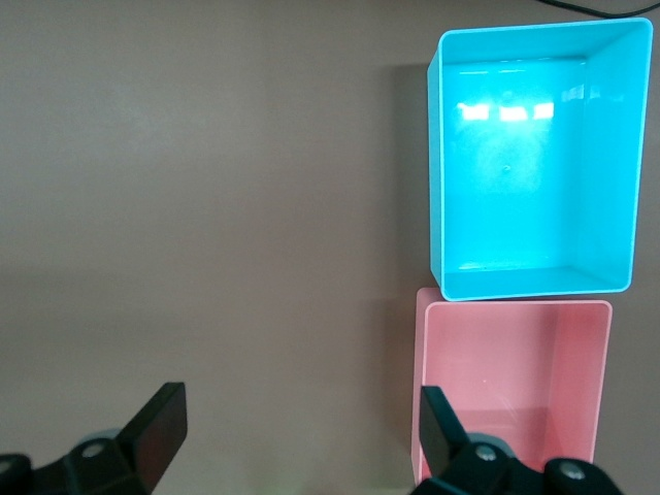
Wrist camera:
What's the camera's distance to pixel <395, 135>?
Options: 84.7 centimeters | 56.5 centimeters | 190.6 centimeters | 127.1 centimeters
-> 56.5 centimeters
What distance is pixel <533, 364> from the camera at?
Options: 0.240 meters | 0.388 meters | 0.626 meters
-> 0.626 meters
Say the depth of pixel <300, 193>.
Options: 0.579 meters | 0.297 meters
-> 0.579 meters
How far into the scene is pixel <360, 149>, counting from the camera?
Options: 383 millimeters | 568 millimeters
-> 568 millimeters
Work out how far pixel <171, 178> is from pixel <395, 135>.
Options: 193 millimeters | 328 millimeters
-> 328 millimeters
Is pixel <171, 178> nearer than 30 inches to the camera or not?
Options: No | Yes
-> Yes
